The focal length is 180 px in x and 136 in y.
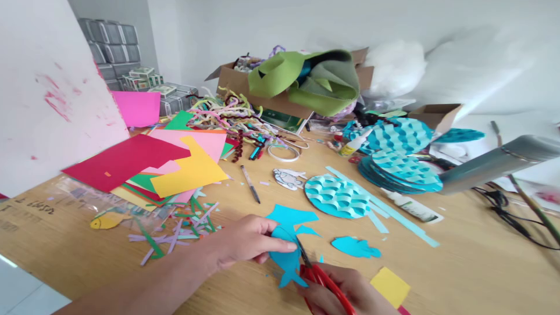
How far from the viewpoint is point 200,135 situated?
46.8cm

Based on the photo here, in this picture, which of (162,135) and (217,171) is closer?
(217,171)

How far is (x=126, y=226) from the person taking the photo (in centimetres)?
22.8

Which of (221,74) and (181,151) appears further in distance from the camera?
(221,74)

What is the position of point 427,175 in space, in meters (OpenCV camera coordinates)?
(0.325, 0.061, 0.539)

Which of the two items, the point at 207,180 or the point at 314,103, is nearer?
the point at 207,180

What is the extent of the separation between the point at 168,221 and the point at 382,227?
41.2cm

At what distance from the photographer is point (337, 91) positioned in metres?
0.462

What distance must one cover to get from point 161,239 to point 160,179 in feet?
0.484

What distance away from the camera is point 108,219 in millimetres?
225

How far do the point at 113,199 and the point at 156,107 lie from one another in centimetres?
39.1

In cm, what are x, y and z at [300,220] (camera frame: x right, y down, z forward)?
(3.5, 15.9, 35.8)

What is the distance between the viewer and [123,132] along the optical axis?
36.0 centimetres

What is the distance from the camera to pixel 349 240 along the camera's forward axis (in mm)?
364

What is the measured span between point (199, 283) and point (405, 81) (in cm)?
98.8

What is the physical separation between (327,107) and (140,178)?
42.6 cm

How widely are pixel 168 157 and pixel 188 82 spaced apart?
1200 mm

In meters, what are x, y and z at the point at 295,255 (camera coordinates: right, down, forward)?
(0.018, 0.159, 0.226)

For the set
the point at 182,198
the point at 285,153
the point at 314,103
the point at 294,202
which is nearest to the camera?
the point at 182,198

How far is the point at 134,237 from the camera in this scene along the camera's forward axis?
0.723 ft

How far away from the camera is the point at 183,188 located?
31.7 centimetres

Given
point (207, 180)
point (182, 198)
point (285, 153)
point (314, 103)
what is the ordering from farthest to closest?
1. point (285, 153)
2. point (314, 103)
3. point (207, 180)
4. point (182, 198)

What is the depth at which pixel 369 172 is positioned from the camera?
553 mm
